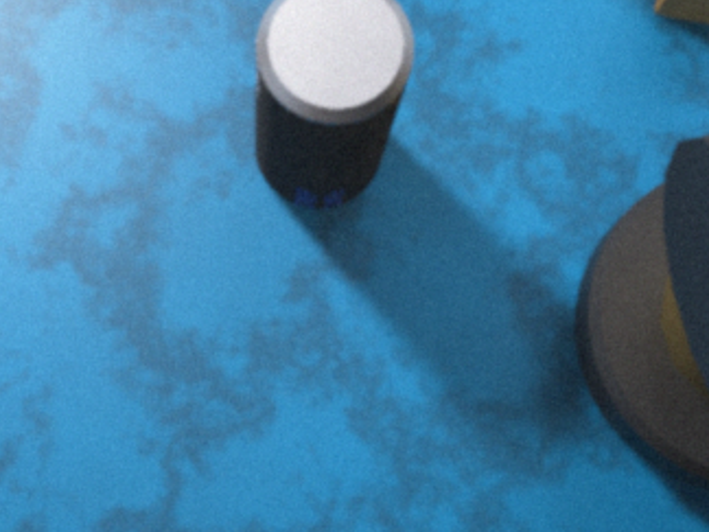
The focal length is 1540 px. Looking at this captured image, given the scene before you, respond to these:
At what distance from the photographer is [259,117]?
564 millimetres

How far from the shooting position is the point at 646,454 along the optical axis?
61.3 cm

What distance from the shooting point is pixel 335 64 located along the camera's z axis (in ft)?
1.674

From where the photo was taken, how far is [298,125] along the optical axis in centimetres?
52.2

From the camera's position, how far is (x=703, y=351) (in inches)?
20.04

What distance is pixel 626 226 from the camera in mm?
609
